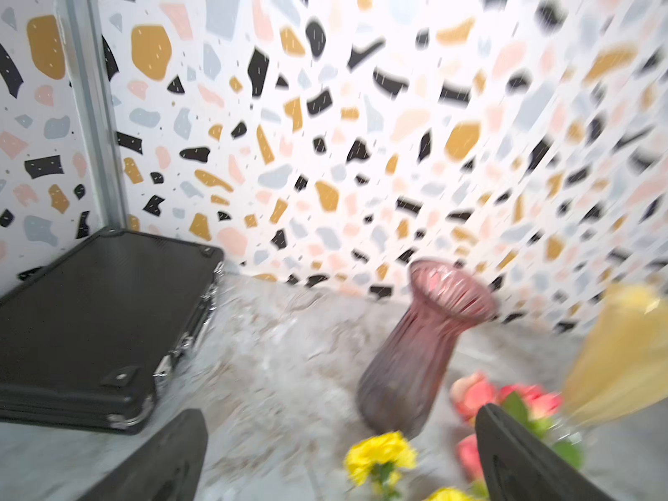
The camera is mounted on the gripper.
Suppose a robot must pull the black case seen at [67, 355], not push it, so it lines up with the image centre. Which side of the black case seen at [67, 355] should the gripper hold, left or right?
right

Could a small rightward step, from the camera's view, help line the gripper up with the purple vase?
yes

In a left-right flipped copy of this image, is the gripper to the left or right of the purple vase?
right

